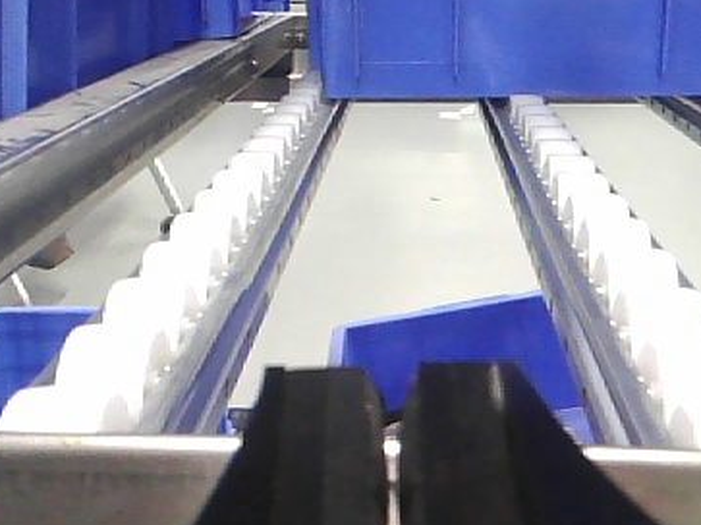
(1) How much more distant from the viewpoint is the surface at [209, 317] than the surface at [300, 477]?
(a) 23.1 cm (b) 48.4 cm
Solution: (a) 23.1 cm
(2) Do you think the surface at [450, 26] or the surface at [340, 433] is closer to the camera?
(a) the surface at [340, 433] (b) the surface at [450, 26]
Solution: (a) the surface at [340, 433]
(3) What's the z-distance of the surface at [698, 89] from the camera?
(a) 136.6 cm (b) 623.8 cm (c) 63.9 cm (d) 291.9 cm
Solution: (c) 63.9 cm
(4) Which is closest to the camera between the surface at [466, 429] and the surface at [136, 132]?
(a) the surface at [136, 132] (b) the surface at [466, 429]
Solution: (b) the surface at [466, 429]
